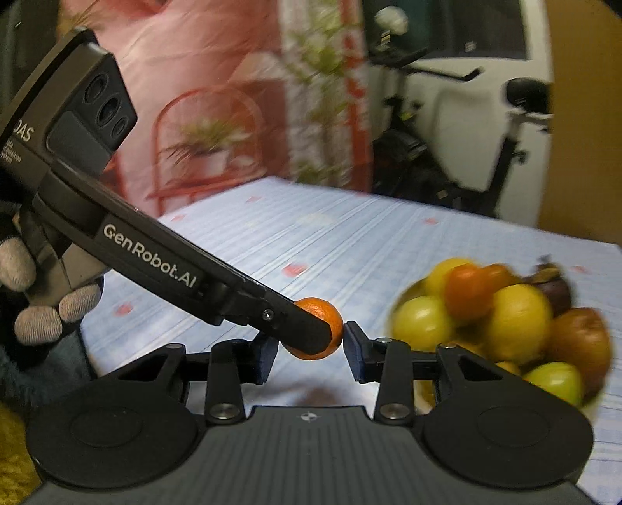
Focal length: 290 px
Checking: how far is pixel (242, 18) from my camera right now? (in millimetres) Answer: 765 mm.
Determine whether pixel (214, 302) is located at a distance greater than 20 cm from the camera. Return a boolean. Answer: False
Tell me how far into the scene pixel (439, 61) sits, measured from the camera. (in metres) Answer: 1.099 m.
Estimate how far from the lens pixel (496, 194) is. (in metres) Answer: 0.865 m.
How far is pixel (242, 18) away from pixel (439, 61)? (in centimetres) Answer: 95.8 cm.
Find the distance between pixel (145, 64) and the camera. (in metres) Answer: 0.696 m.
